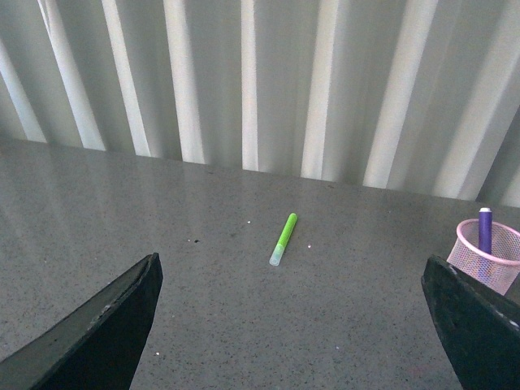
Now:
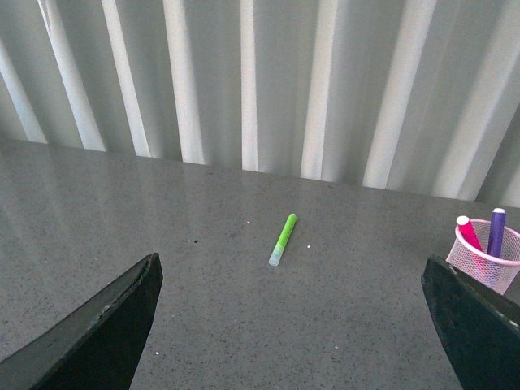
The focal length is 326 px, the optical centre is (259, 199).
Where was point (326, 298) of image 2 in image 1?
[327, 298]
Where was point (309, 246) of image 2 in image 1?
[309, 246]
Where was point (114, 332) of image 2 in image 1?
on the gripper
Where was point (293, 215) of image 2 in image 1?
[294, 215]
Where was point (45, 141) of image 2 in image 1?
[45, 141]
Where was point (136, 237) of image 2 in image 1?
[136, 237]
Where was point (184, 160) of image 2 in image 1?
[184, 159]
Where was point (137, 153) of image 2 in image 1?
[137, 153]
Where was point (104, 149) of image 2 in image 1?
[104, 149]
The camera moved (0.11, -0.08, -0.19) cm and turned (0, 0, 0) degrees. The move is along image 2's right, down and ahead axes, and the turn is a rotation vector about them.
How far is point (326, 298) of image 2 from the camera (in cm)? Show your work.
Same point in image 1: (327, 298)
Lens distortion: small
Without the rotation = (327, 298) rotated by (0, 0, 0) degrees = (327, 298)
Shift in x = 327 - 326 = 1 px, too small to triangulate
Depth ≈ 45.2 cm
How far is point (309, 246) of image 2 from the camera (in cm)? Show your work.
Same point in image 1: (309, 246)
Lens distortion: small
Without the rotation = (309, 246) rotated by (0, 0, 0) degrees = (309, 246)
Shift in x = 309 - 309 = 0 px, too small to triangulate
Depth ≈ 54.8 cm
